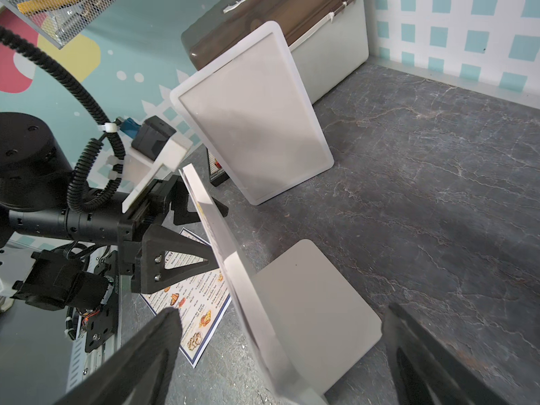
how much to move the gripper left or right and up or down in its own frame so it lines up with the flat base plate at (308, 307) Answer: right by 3.9 centimetres, then down by 16.6 centimetres
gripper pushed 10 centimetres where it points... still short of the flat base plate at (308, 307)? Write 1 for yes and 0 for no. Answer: 1
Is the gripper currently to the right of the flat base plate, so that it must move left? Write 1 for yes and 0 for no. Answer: 0
